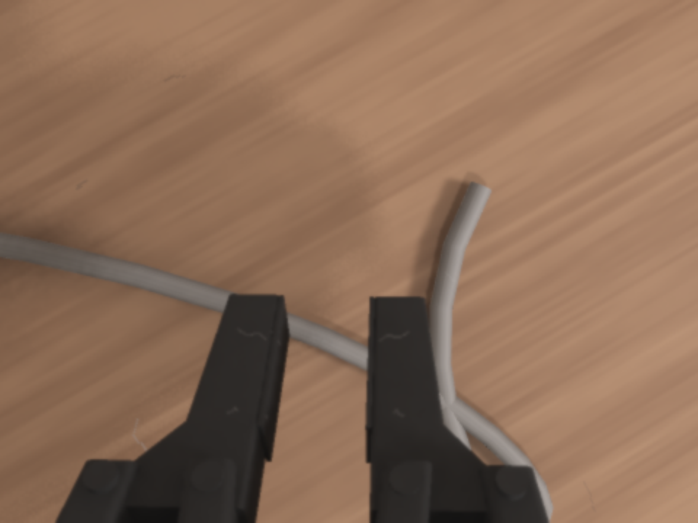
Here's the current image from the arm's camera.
Input: I'd like the distance from the camera to the spot at pixel (674, 98). In mm, please.
Output: 180
Input: If you measured straight from the spot at pixel (66, 144) to the spot at pixel (274, 249) with a ruler, what would you get? In mm, please.
Output: 61
Input: I need to know: is the spot at pixel (170, 310) over 90 mm from the camera?
Output: Yes
Input: Would you say the spot at pixel (82, 231) lies more than 400 mm from where the camera is?
Output: No
Input: Is the spot at pixel (274, 249) at less than 410 mm from the camera?
Output: Yes
Input: Need depth of the spot at pixel (66, 144) from the camera. In mm, please.
Output: 171
Input: Report the depth value at the spot at pixel (159, 125). In mm, please.
Output: 172
